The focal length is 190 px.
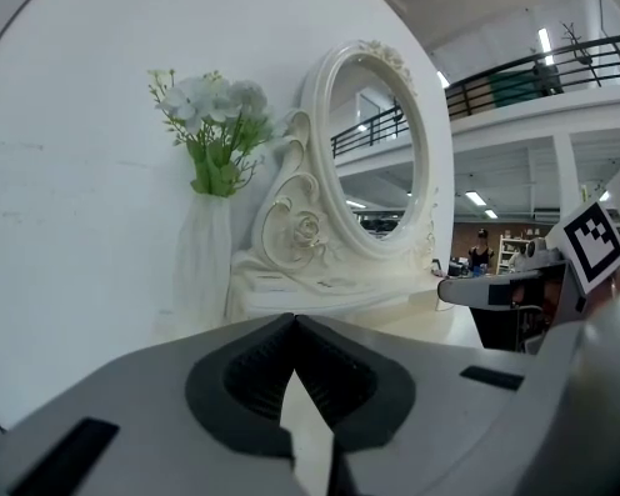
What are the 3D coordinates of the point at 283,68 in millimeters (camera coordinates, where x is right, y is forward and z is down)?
(-53, 314, -409)

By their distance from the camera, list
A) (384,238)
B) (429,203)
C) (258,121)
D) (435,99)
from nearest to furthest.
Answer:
(258,121) < (384,238) < (429,203) < (435,99)

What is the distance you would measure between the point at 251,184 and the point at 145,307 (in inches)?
12.19

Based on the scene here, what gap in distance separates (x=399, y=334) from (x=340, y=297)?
8.25 inches

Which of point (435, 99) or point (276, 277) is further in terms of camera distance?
point (435, 99)

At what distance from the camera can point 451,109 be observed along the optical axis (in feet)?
8.18

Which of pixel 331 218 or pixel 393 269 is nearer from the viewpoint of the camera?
pixel 331 218

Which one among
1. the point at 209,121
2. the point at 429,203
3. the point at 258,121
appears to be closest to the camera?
the point at 209,121

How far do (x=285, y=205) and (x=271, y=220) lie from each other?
3.7cm

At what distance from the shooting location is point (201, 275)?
0.635 ft

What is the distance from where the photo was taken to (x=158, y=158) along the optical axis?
241 millimetres

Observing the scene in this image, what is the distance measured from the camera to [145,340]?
10.66 inches

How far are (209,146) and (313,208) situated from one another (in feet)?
0.76

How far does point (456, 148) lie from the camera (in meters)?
2.50

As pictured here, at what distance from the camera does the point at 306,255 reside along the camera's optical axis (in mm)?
367

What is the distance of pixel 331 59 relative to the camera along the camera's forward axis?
31.6 cm

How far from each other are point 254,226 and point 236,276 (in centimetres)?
9.1

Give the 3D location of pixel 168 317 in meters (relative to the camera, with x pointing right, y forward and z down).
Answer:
(-0.240, 0.270, 0.129)

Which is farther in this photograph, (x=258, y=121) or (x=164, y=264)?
(x=164, y=264)

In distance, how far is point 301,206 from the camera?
0.35m

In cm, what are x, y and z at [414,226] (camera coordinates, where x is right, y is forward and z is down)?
(33.5, 56.9, -6.2)

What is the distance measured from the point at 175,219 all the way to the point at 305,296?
0.25 m

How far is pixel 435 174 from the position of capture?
614 millimetres
